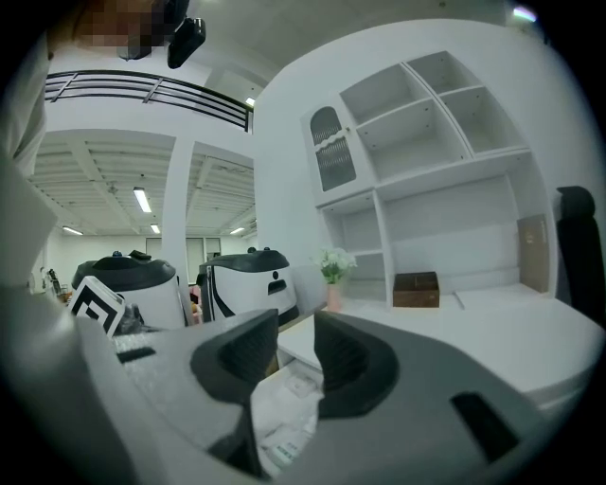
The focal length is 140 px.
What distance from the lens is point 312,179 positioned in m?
0.714

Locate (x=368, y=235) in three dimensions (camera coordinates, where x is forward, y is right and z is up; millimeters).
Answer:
(750, 401, 37)

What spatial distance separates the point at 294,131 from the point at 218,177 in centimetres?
172.3

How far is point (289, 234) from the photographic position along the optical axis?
122.2 cm

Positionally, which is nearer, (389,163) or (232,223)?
(389,163)

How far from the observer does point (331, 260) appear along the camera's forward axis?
0.540 meters

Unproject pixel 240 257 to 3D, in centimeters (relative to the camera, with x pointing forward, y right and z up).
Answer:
(78.1, -32.6, -8.7)

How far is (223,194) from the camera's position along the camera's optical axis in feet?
9.153

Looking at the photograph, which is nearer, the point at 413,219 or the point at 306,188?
the point at 413,219

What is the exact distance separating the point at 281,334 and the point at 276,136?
1.726 meters

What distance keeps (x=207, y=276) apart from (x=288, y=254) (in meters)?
0.654

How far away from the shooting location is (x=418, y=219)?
0.577 meters

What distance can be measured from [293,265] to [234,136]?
173.0cm

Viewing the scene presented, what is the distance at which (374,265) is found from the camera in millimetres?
738

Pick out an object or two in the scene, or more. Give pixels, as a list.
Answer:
- packet (288, 443)

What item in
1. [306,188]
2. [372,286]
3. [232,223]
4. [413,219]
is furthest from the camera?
[232,223]

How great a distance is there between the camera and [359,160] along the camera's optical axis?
21.21 inches

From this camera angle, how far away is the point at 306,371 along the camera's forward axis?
39.8 cm
